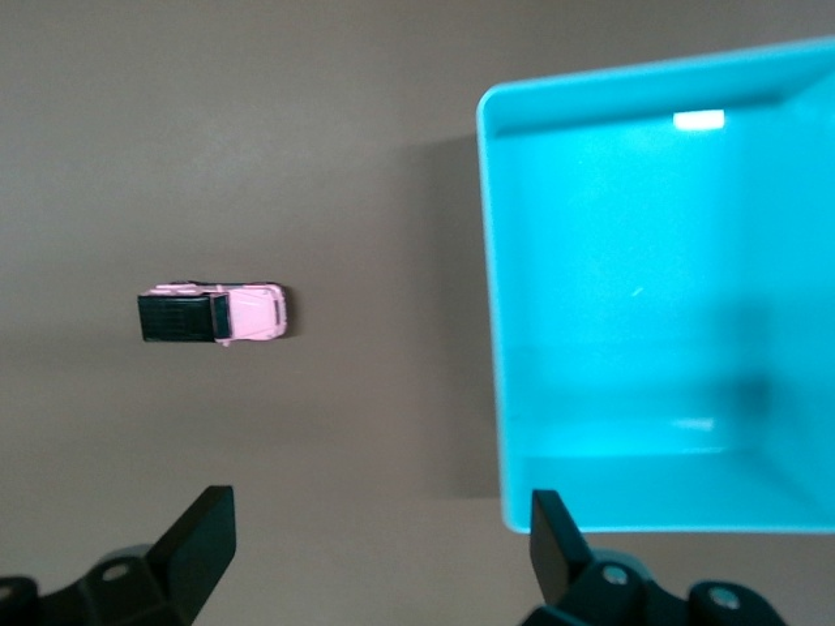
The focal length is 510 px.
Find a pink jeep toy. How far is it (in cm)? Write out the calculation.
Position in the image: (225, 313)
Endpoints: (139, 312), (286, 314)
Span in pixels = √((286 - 139)² + (314 - 312)²) = 147 px
True span ≈ 11.0 cm
Distance = focal length · true span / span in pixels = 510 · 11.0 / 147 = 38.2 cm
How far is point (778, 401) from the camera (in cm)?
39.0
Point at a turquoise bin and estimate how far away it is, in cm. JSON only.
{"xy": [659, 194], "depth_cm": 39.0}
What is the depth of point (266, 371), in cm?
45.6
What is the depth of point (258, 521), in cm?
49.1
